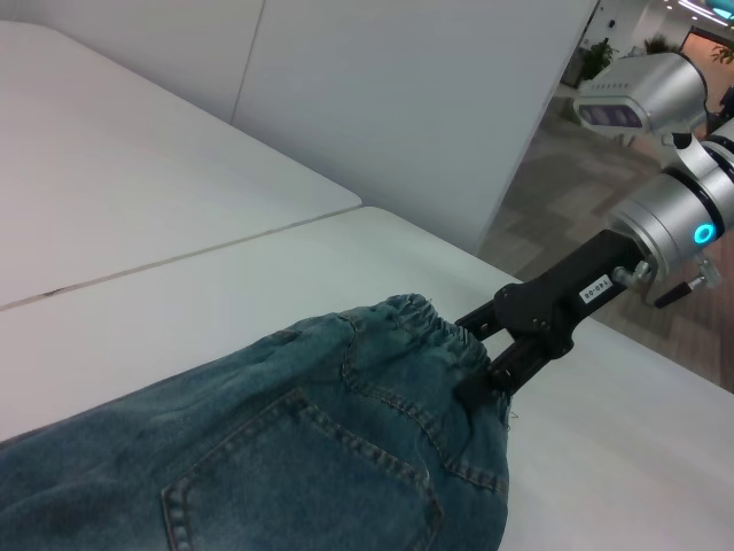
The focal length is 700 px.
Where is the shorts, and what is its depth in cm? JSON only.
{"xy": [299, 459], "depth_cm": 36.8}
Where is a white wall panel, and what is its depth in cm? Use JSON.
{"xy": [401, 103], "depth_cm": 83.5}
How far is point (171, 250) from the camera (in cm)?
55.6
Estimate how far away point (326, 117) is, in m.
0.878
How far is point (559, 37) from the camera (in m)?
0.752
